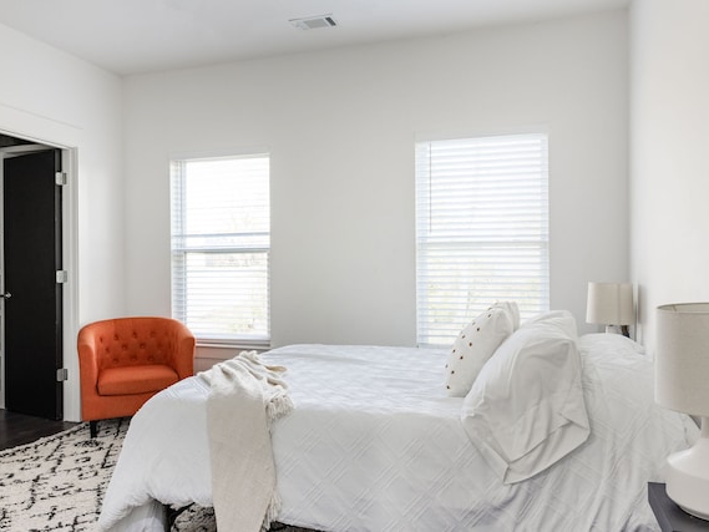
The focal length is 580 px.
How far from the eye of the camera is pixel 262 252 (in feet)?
15.8

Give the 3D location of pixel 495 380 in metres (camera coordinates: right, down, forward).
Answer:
(0.53, 0.43, 2.19)

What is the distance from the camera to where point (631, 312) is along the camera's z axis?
3527 millimetres

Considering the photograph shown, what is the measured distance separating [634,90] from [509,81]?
0.86 metres

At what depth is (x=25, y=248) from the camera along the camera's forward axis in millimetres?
4866

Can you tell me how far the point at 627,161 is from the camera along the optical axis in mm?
3977

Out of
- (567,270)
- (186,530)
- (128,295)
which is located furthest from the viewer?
(128,295)

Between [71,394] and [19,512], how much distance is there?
192 centimetres

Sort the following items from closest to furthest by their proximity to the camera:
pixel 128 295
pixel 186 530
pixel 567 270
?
1. pixel 186 530
2. pixel 567 270
3. pixel 128 295

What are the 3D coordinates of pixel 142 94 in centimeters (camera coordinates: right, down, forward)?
(-188, -153, 517)

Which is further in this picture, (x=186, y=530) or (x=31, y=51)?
(x=31, y=51)

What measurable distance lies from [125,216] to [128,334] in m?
1.14

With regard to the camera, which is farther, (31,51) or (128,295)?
(128,295)

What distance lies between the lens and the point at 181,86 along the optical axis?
5054 millimetres

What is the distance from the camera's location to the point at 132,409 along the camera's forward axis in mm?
4155

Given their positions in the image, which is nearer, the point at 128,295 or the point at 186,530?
the point at 186,530

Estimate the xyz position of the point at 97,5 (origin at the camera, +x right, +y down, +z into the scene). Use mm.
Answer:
(-1675, -1699, 3788)

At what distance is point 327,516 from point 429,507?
39 centimetres

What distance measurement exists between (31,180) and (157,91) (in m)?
1.29

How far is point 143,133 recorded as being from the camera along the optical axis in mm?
5166

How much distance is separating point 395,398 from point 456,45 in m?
2.88

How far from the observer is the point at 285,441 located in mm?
2302

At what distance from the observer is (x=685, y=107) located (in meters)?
2.36
